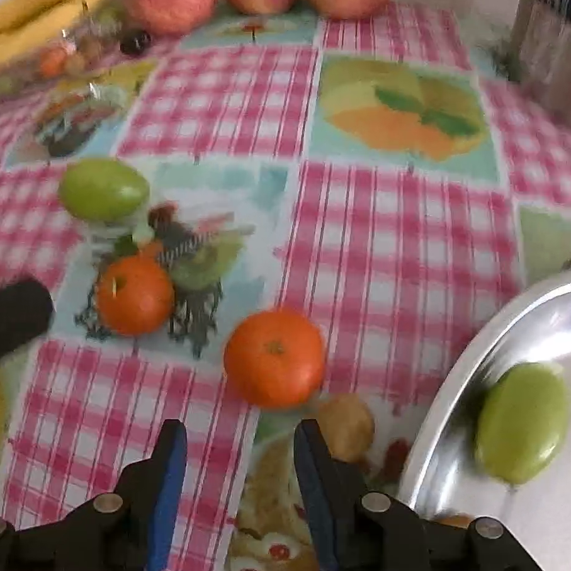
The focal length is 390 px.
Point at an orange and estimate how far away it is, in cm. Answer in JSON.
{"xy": [273, 357], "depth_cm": 13.5}
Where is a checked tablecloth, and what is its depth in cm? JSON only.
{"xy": [396, 251], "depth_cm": 17.0}
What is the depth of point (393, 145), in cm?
18.8
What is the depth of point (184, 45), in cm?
26.2
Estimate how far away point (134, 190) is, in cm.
18.7
